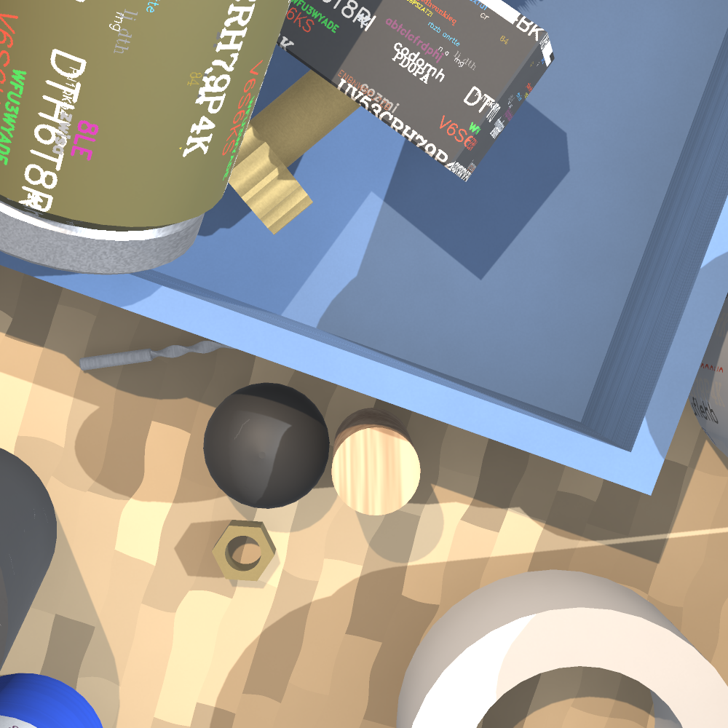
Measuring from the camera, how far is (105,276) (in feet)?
1.071

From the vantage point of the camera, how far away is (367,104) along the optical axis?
323 millimetres

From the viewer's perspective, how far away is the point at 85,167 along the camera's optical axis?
279 mm

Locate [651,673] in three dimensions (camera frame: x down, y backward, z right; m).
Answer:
(0.100, -0.365, 0.093)

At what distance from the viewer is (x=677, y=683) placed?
1.198ft

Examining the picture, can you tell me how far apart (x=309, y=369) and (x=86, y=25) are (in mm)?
117

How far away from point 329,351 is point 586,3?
16.4 centimetres

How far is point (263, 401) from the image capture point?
0.370m

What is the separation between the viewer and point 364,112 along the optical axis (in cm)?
39.5

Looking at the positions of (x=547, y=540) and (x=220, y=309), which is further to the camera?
(x=547, y=540)

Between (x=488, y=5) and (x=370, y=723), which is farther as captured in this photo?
(x=370, y=723)

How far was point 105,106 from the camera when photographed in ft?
0.885

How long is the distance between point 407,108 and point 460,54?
0.021 meters

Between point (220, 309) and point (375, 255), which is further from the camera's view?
point (375, 255)

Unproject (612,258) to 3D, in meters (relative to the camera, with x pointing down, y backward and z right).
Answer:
(-0.037, -0.400, 0.088)

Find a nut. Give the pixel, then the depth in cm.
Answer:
[237, 568], 40.1 cm

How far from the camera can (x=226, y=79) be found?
28.1cm
